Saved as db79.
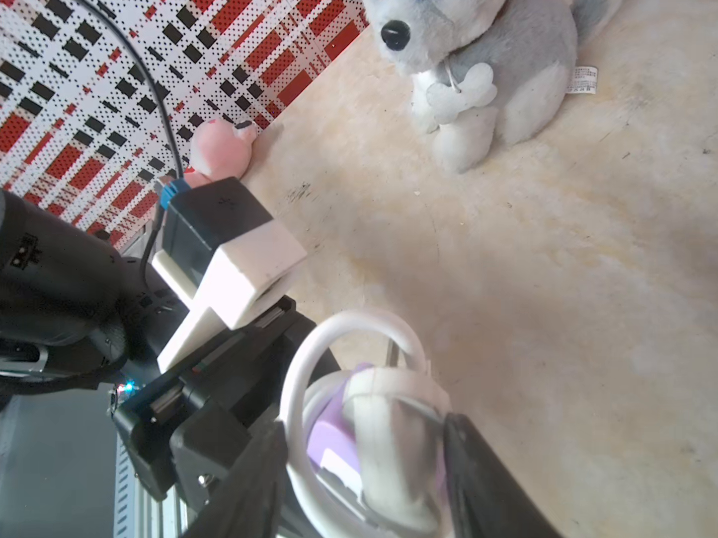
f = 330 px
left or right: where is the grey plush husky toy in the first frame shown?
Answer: right
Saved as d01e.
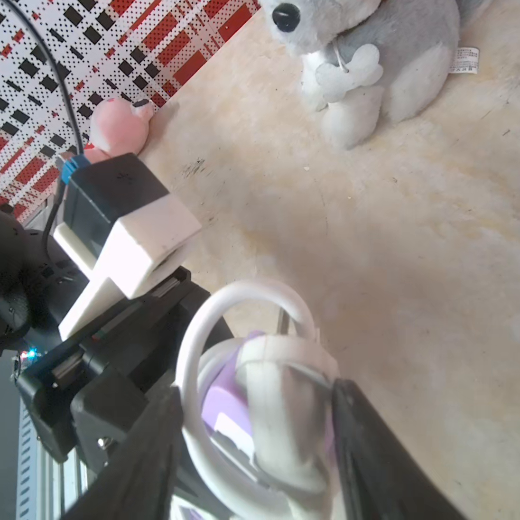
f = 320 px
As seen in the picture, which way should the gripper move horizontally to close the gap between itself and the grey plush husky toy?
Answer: right
